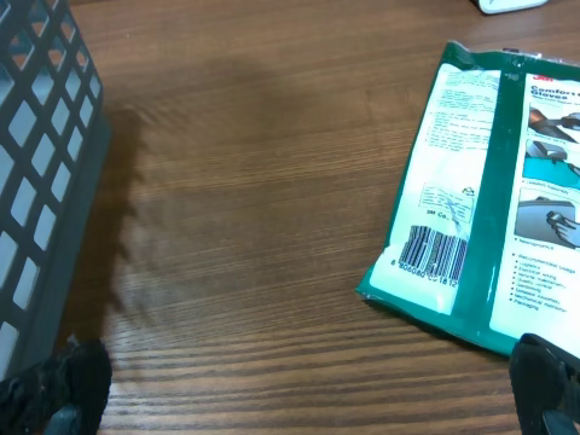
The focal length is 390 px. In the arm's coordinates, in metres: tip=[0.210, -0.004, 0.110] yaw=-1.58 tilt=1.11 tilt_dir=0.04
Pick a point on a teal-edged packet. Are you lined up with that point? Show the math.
Teal-edged packet: at (496, 267)
Spot straight below the gripper: below the picture
Offset right in the picture: about 0.098 m
Offset up in the picture: about 0.085 m
Picture right, in the arm's axes = (cos(yaw), sin(yaw)) = (cos(-1.58), sin(-1.58)) = (-0.009, -1.000)
Picture up, in the arm's axes = (-sin(yaw), cos(yaw)) = (1.000, -0.009)
Move = offset right * picture right + offset up * picture up = 0.098 * (-0.009, -1.000) + 0.085 * (1.000, -0.009) = (0.084, -0.099) m
New position = tip + move = (0.210, -0.004) + (0.084, -0.099) = (0.294, -0.103) m
Length of the move = sqrt(0.084^2 + (-0.099)^2) = 0.130 m
Lined up (within 0.02 m)? 0.130 >= 0.02, so no
